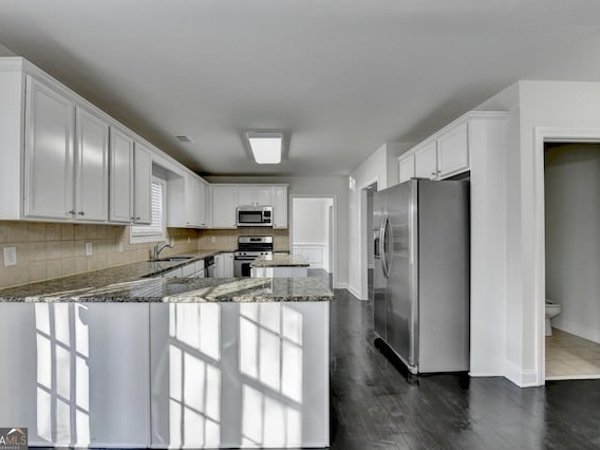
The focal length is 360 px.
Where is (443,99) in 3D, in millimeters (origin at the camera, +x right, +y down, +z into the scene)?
(1316, -1151, 3276)

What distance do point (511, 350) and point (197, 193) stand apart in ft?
16.1

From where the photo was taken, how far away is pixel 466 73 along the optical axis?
2.75 m

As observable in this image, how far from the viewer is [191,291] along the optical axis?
214 centimetres

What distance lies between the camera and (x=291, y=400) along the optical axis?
2021mm

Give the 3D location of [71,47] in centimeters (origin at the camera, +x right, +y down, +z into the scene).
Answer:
(-149, -116, 231)

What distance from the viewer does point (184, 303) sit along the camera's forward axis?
2.03m

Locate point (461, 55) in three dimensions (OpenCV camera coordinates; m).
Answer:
(1.11, -1.17, 2.46)

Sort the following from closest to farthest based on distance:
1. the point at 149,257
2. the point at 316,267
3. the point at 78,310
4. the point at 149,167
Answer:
the point at 78,310
the point at 149,167
the point at 149,257
the point at 316,267

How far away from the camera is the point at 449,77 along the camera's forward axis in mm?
2812

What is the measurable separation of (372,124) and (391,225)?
121cm

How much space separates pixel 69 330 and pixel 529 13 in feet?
10.3

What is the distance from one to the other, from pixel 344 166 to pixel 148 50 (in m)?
4.51

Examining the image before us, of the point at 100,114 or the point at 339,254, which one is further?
the point at 339,254

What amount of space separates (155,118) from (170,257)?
205 centimetres

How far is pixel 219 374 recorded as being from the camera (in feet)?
6.67

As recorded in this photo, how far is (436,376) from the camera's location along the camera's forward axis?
3.05 meters

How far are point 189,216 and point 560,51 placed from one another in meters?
4.81

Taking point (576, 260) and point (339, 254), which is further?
point (339, 254)

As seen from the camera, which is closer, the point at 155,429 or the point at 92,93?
the point at 155,429

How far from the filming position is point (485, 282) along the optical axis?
3.07 metres

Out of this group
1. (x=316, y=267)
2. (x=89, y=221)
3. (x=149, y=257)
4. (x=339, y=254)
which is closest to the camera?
(x=89, y=221)

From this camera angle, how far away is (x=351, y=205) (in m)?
7.26
